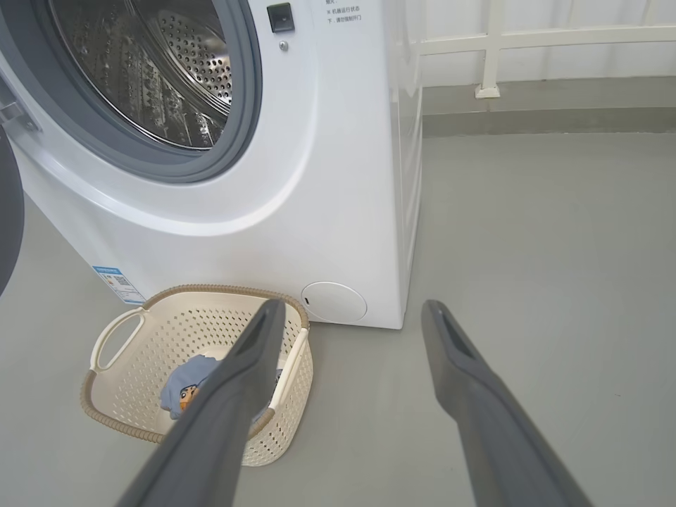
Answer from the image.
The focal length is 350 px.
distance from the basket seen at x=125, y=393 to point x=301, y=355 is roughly 0.268 m
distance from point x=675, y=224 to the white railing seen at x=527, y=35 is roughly 0.582 m
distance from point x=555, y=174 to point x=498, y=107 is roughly 0.279 m
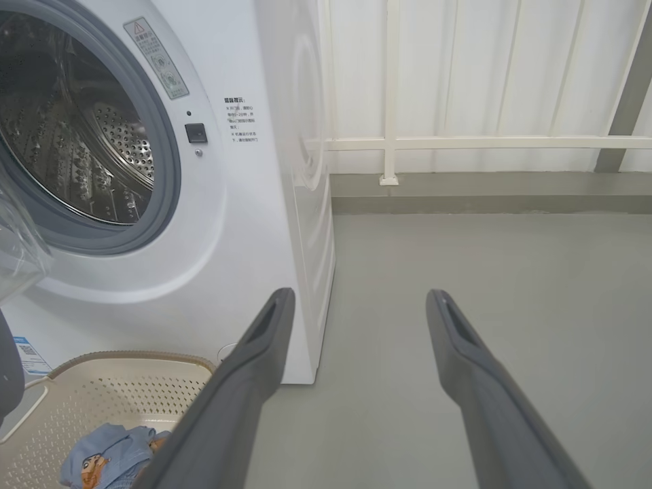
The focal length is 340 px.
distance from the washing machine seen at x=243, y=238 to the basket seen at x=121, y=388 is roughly 0.357 m
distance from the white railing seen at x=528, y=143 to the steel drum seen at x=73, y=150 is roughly 1.197 m
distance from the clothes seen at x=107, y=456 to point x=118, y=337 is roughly 0.186 m
